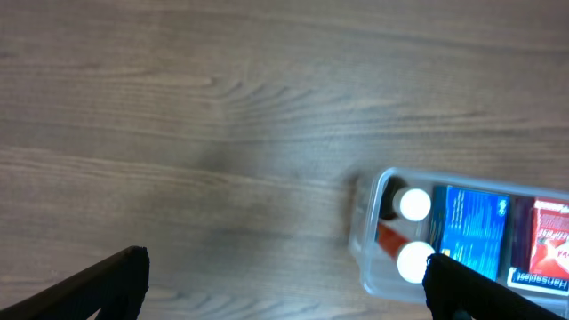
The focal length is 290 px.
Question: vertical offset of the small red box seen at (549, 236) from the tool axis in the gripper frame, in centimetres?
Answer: 14.6 down

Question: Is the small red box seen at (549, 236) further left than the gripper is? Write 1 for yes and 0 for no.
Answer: 0

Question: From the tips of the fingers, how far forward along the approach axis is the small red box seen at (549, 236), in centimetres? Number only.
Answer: 18.1

